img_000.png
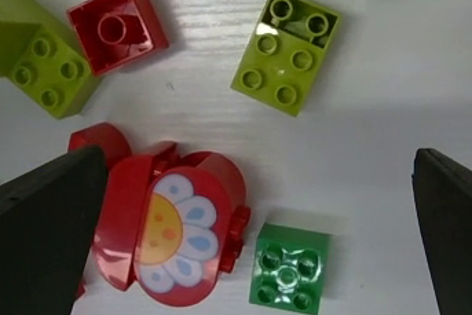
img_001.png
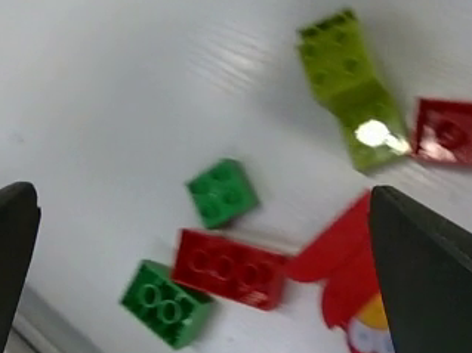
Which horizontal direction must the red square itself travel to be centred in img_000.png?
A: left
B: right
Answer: B
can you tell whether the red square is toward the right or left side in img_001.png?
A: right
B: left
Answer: A
